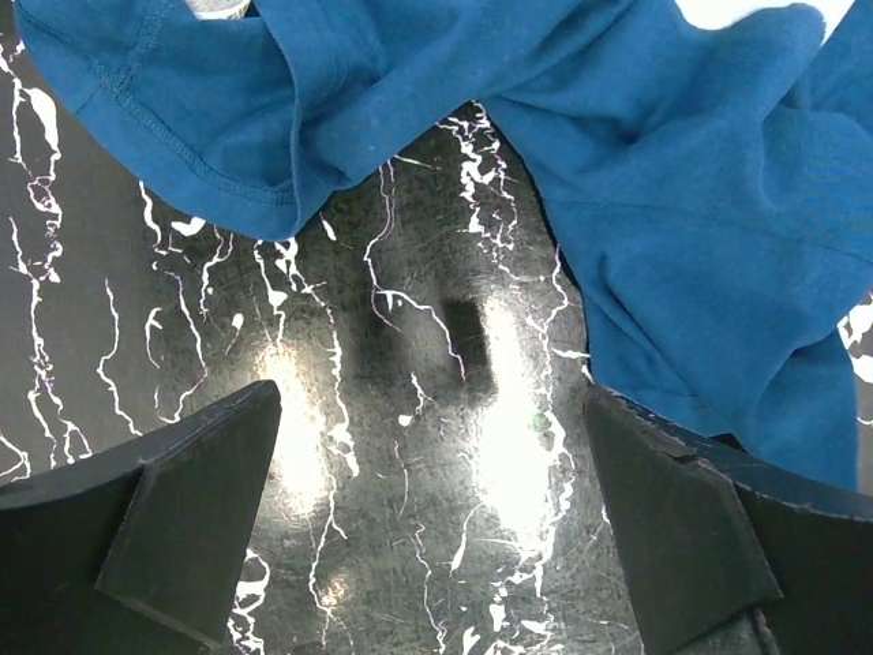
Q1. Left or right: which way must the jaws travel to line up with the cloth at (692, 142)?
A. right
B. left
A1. A. right

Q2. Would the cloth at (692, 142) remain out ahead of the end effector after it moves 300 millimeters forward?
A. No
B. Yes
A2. A. No

